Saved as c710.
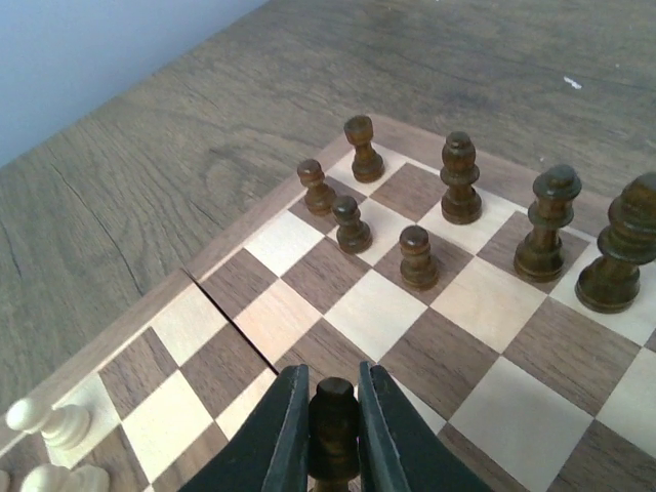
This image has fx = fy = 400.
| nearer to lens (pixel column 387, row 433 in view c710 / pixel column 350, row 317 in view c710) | Pixel column 387, row 433 in view c710. |
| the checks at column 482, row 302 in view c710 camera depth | 15.0 cm. |
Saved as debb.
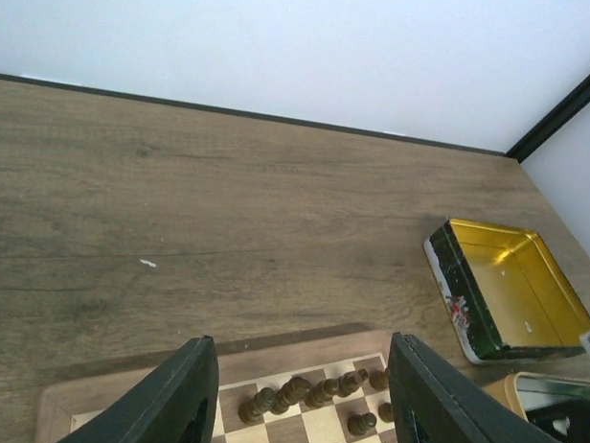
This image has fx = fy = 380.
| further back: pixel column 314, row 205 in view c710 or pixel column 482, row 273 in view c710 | Pixel column 314, row 205 in view c710. |
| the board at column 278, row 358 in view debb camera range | 31.4 cm. |
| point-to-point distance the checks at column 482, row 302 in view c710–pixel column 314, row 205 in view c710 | 9.0 cm. |
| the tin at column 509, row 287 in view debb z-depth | 51.5 cm. |
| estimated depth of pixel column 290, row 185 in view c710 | 22.2 cm. |
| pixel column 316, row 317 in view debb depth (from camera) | 38.0 cm. |
